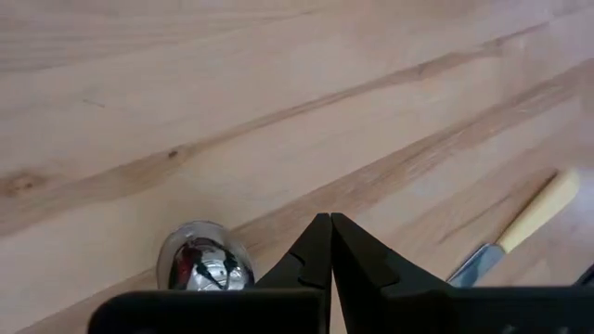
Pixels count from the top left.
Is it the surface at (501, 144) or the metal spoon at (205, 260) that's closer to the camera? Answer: the metal spoon at (205, 260)
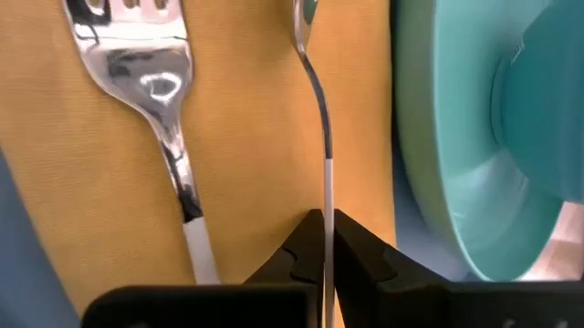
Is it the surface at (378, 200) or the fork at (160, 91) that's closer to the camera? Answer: the fork at (160, 91)
